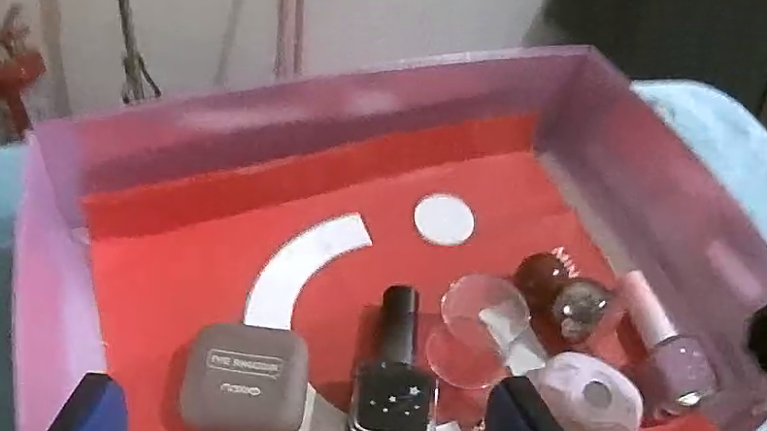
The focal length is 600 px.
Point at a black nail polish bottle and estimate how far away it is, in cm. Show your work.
Location: (391, 386)
Edges: (357, 367), (434, 378)
Span in pixels = sqrt((434 - 357)^2 + (378 - 367)^2) = 78 px
Actual span ≈ 3.1 cm
Distance from the camera = focal length * actual span / span in pixels = 600 * 3.1 / 78 = 23.8 cm
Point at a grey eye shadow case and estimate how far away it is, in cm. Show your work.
Location: (238, 381)
Edges: (182, 377), (309, 392)
Span in pixels = sqrt((309 - 182)^2 + (392 - 377)^2) = 128 px
Actual span ≈ 5.0 cm
Distance from the camera = focal length * actual span / span in pixels = 600 * 5.0 / 128 = 23.4 cm
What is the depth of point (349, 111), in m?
0.292
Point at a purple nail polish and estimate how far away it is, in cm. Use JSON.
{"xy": [673, 357], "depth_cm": 23.4}
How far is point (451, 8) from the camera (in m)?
1.416
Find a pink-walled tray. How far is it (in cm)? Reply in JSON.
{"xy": [51, 309], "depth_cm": 21.7}
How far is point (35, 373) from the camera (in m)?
0.178
